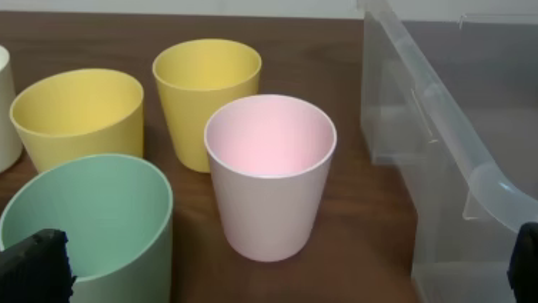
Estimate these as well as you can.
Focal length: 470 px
Horizontally in the photo, is the path from the pink cup at (270,130) to the mint cup at (102,199) to the right or to the left? Answer in JSON.
Answer: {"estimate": "left"}
Should the mint cup at (102,199) go down or up in the frame in order to reach the pink cup at (270,130)? Answer in JSON.
Answer: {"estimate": "up"}
